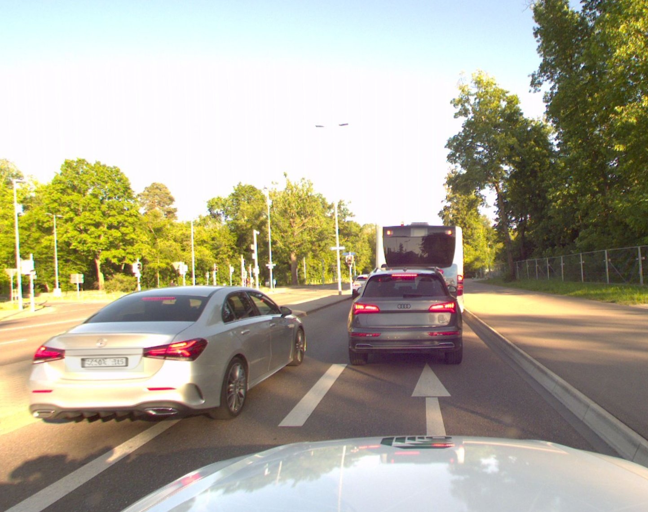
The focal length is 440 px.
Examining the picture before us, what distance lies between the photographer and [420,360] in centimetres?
697

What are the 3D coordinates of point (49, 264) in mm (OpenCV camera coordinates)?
(-41093, 1559, 77412)

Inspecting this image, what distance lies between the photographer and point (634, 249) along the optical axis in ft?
65.9

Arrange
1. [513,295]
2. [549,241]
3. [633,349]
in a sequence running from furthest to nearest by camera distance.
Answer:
1. [549,241]
2. [513,295]
3. [633,349]

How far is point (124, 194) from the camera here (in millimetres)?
79033

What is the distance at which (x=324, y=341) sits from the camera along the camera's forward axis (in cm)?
1006

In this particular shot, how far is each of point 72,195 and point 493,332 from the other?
3040 inches

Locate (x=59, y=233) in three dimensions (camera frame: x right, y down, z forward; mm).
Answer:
(-37771, -3087, 73575)

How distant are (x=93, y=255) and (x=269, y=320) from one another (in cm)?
8013

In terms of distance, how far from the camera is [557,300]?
15550 millimetres

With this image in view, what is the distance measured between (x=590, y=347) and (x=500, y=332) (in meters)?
2.56

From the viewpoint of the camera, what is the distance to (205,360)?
14.5 feet

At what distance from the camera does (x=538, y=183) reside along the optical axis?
3574 centimetres

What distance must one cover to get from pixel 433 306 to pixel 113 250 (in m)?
79.5

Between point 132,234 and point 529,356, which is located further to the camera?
point 132,234

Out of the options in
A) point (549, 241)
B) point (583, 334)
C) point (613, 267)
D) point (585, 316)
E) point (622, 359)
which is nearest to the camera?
point (622, 359)

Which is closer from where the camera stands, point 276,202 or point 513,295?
point 513,295

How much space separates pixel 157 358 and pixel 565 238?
3332cm

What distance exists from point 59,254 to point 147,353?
81.3 m

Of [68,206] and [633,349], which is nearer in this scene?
[633,349]

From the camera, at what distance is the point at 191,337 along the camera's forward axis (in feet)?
14.4

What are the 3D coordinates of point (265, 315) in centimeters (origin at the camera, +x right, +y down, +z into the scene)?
(-76, 84, 636)

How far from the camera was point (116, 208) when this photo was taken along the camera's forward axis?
258 ft
